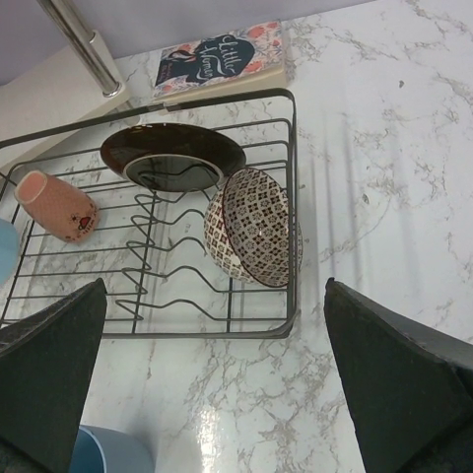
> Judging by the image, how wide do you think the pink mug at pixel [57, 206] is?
5.9 cm
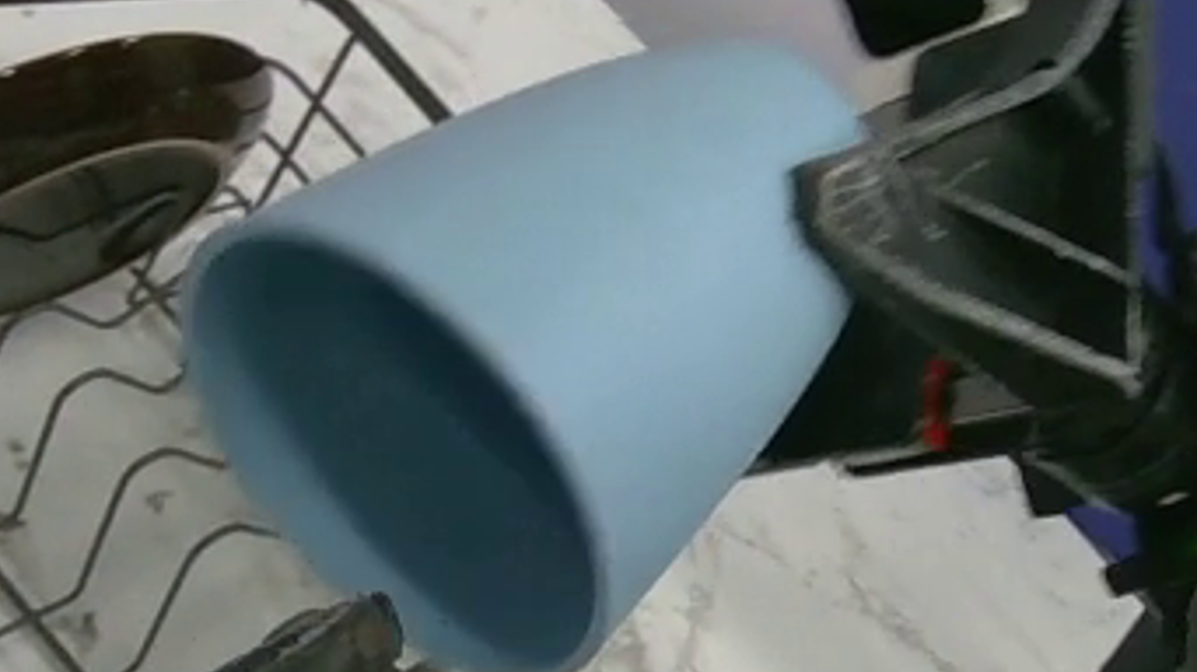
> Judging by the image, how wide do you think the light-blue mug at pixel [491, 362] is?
6.9 cm
